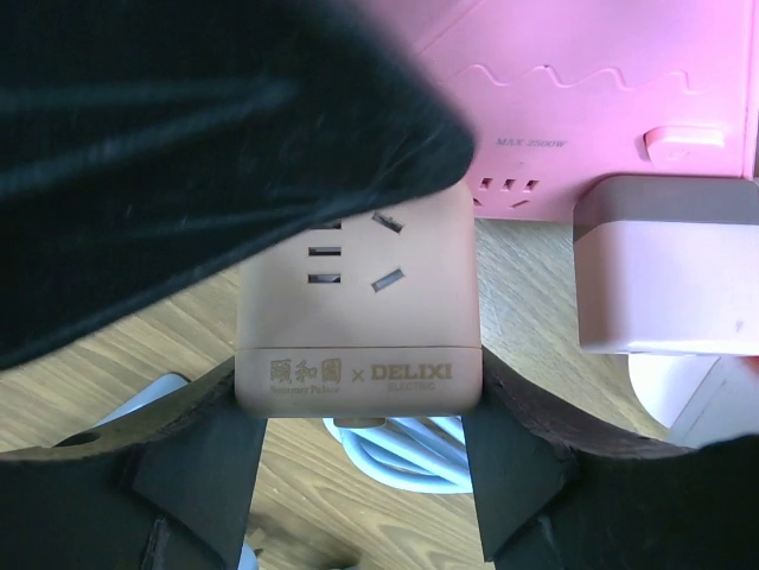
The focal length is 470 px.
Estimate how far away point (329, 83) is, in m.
0.050
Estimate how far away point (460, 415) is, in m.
0.108
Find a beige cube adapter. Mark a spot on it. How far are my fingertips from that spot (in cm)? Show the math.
Where the fingertips would meet: at (365, 349), depth ≈ 14.9 cm
Beige cube adapter: at (359, 314), depth ≈ 10.6 cm
Ahead = object depth - fingertip depth = 10.6 - 14.9 = -4.3 cm
Right of the fingertips ≈ 0.0 cm
Down from the fingertips ≈ -1.3 cm
Straight-line distance = sqrt(ahead^2 + right^2 + down^2) = sqrt((-4.3)^2 + 0.0^2 + (-1.3)^2) = 4.5 cm
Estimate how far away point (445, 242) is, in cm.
11.0
